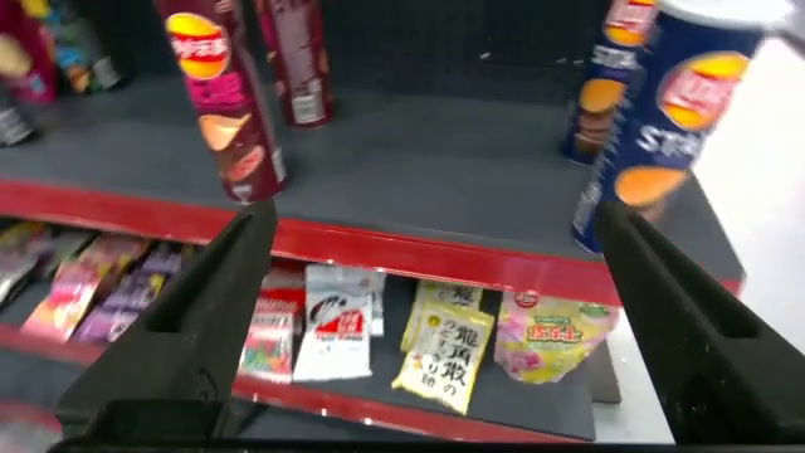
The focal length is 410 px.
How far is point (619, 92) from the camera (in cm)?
40.1
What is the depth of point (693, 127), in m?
0.274
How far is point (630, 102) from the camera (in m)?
0.285
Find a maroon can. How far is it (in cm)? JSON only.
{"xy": [203, 20], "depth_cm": 29.6}
